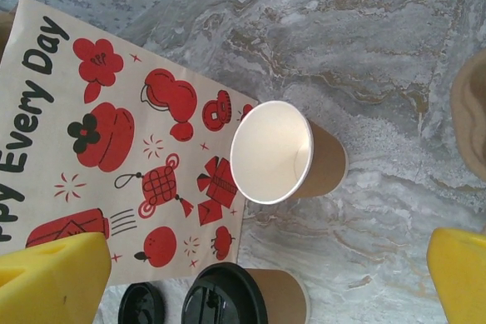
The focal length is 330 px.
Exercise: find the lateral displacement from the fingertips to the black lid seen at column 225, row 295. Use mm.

32 mm left

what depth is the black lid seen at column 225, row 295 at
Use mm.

247 mm

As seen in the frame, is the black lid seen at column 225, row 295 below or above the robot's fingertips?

below

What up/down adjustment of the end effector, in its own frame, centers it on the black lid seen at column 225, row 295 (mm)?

152 mm down

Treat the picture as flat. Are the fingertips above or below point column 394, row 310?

above

